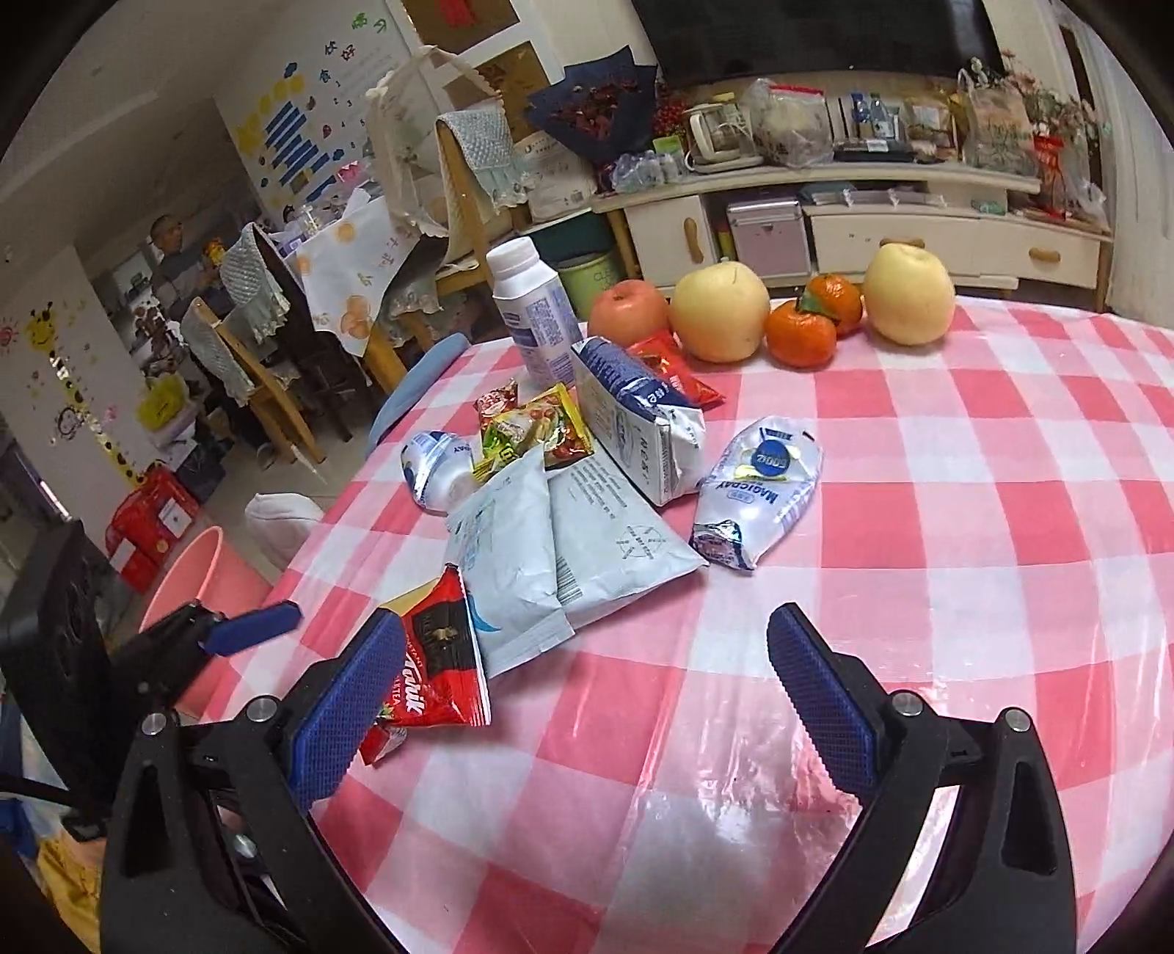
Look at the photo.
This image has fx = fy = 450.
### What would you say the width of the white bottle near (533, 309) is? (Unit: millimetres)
It's about 56 mm across.

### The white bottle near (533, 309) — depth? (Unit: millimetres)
Roughly 336 mm from the viewpoint.

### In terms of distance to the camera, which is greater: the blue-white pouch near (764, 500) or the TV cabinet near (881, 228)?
The TV cabinet.

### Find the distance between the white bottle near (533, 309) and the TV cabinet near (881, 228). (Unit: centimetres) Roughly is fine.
I get 120 cm.

